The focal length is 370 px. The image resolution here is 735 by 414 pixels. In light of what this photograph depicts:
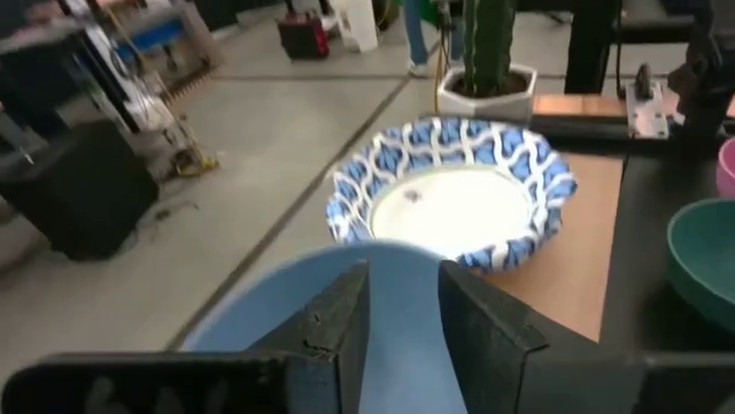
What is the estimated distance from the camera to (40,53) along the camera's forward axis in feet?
7.749

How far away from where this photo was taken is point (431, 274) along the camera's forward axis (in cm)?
19.0

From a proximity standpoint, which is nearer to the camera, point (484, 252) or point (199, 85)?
point (484, 252)

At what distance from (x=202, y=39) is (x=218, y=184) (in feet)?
8.923

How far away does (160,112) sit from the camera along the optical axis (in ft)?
10.465

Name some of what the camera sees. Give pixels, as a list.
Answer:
- blue bowl (385, 328)

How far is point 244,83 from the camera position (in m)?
3.774

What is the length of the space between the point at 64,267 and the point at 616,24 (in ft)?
8.774

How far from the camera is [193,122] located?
3262 mm

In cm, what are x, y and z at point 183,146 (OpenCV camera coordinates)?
(-145.9, -50.4, 288.0)

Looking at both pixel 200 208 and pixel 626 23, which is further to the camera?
pixel 200 208

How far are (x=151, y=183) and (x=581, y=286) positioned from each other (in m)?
2.643

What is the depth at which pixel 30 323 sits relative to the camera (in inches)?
70.02

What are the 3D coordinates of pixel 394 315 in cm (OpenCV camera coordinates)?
(1.3, 5.8, 20.9)

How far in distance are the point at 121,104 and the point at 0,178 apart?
147.6cm

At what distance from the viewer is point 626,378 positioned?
0.124 feet

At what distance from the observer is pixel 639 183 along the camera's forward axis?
51.4 cm

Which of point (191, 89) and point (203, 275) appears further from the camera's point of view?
point (191, 89)
